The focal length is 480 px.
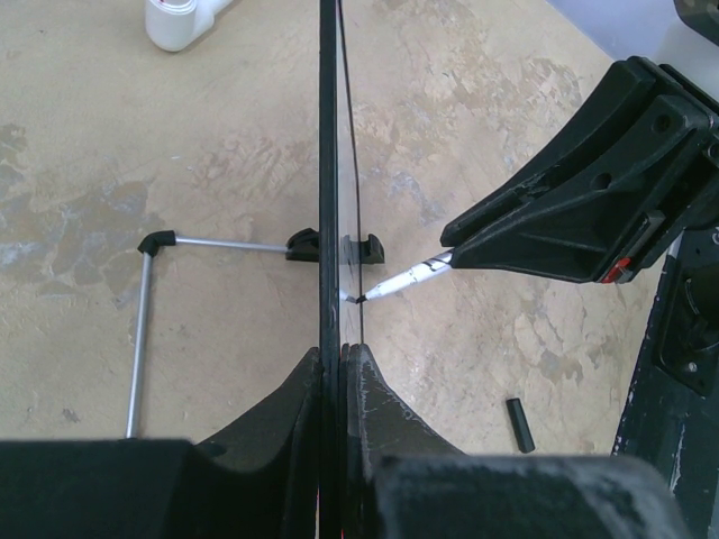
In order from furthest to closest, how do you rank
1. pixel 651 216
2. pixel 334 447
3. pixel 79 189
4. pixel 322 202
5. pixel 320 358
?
pixel 79 189 → pixel 651 216 → pixel 322 202 → pixel 320 358 → pixel 334 447

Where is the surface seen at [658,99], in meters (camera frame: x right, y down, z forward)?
(0.126, -0.072, 0.200)

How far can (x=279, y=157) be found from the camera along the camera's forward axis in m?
0.38

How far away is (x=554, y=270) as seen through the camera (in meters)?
0.26

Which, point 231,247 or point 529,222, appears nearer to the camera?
point 529,222

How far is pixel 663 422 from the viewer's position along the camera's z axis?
1.420 ft

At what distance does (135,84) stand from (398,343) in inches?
10.83

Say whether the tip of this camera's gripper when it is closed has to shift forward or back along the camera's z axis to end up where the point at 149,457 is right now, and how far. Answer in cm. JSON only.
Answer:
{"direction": "back", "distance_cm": 11.5}

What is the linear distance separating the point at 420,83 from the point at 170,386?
13.47 inches

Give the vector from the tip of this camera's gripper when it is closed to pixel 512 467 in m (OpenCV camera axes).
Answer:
(0.016, -0.012, -0.115)

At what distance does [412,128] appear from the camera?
437mm

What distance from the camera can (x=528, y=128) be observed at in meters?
0.49

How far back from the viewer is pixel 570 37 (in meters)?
0.56

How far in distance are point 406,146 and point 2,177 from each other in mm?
298

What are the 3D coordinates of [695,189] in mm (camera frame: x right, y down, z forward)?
(149, -36, 210)

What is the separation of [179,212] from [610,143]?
0.895ft

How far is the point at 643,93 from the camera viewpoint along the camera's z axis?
0.22 metres

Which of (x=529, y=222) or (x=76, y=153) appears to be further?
(x=76, y=153)

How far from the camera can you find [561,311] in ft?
1.43

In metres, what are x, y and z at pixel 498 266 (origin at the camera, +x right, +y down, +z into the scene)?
(0.073, -0.001, 0.253)

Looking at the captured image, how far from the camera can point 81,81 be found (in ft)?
1.13

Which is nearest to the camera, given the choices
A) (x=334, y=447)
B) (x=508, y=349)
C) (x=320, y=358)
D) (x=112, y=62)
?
(x=334, y=447)

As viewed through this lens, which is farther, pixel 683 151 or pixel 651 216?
pixel 651 216

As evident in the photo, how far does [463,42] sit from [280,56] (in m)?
0.20

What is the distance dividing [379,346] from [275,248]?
0.347 feet

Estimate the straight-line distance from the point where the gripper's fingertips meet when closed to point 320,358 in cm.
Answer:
2.4

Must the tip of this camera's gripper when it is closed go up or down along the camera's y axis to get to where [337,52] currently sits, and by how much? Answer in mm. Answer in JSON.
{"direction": "up", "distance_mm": 101}
